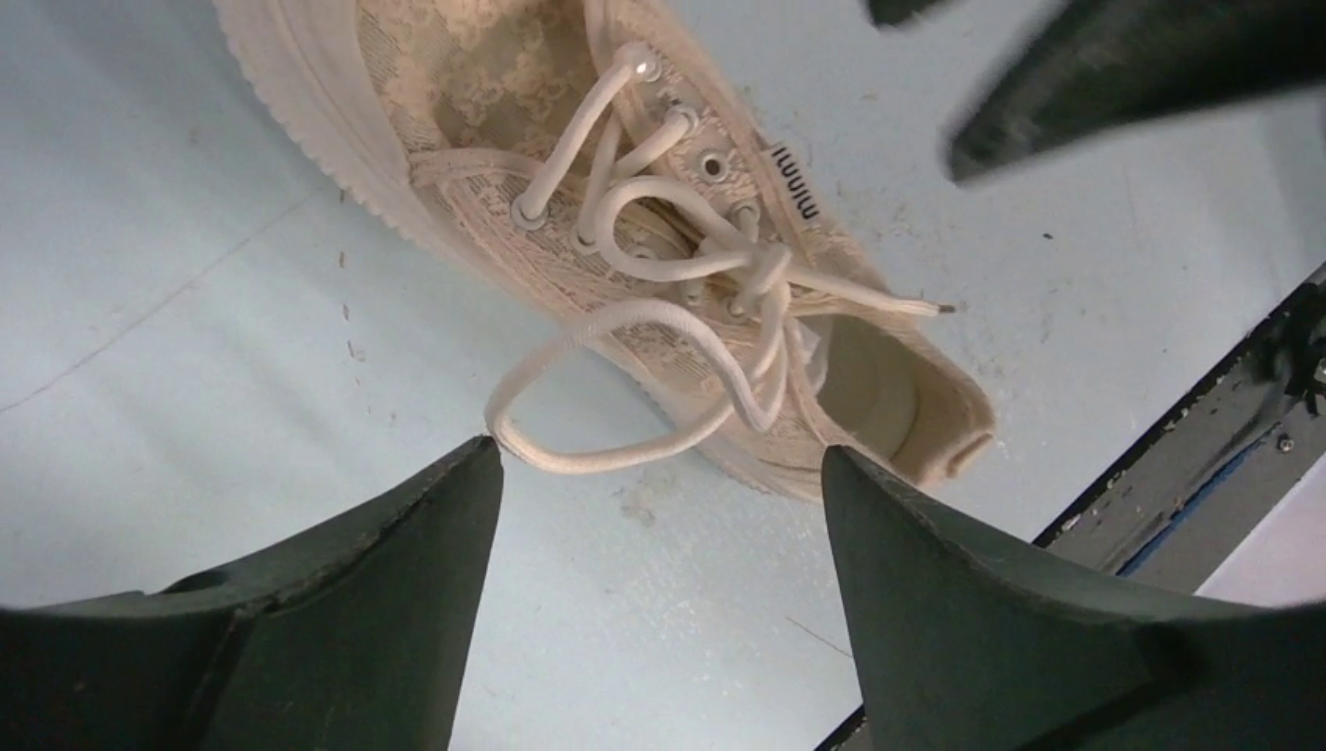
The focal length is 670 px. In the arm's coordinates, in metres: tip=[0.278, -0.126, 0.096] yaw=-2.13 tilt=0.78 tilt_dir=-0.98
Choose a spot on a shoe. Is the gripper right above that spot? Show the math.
Shoe: at (485, 113)
Going straight down, the gripper lands at: (558, 383)
Error right in the picture ≈ -0.026 m
Error up in the picture ≈ 0.081 m
Picture right, in the arm's axes = (cos(yaw), sin(yaw)) = (cos(-2.13), sin(-2.13)) = (-0.531, -0.848)
Picture up, in the arm's axes = (-sin(yaw), cos(yaw)) = (0.848, -0.531)
Move = error right · picture right + error up · picture up = -0.026 · (-0.531, -0.848) + 0.081 · (0.848, -0.531) = (0.082, -0.021) m
New position = tip + move = (0.278, -0.126) + (0.082, -0.021) = (0.360, -0.147) m
Distance to move = √(0.082² + (-0.021)²) = 0.085 m
Lined up (within 0.02 m)? 0.085 ≥ 0.02, so no
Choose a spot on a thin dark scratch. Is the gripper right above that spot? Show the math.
Thin dark scratch: at (305, 199)
Going straight down, the gripper lands at: (558, 383)
Error right in the picture ≈ -0.073 m
Error up in the picture ≈ 0.060 m
Picture right, in the arm's axes = (cos(yaw), sin(yaw)) = (cos(-2.13), sin(-2.13)) = (-0.531, -0.848)
Picture up, in the arm's axes = (-sin(yaw), cos(yaw)) = (0.848, -0.531)
Move = error right · picture right + error up · picture up = -0.073 · (-0.531, -0.848) + 0.060 · (0.848, -0.531) = (0.090, 0.030) m
New position = tip + move = (0.278, -0.126) + (0.090, 0.030) = (0.368, -0.096) m
Distance to move = √(0.090² + 0.030²) = 0.095 m
Lined up (within 0.02 m)? 0.095 ≥ 0.02, so no
